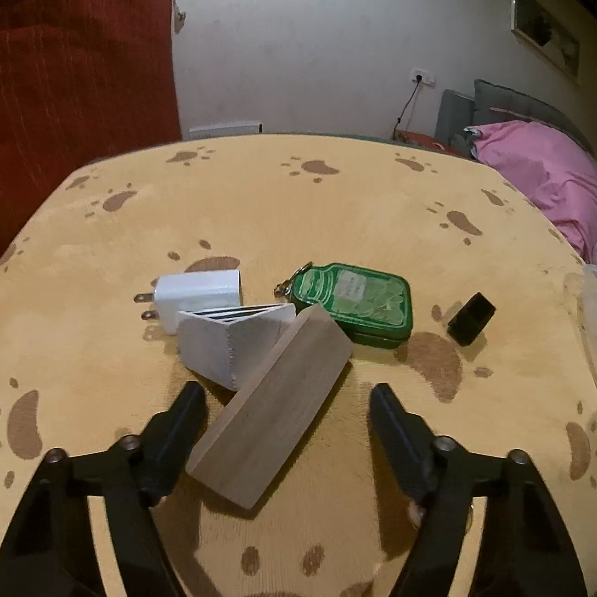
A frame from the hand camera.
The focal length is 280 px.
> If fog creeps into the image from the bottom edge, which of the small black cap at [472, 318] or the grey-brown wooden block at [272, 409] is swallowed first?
The grey-brown wooden block.
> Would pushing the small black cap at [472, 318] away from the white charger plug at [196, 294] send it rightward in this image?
Yes.
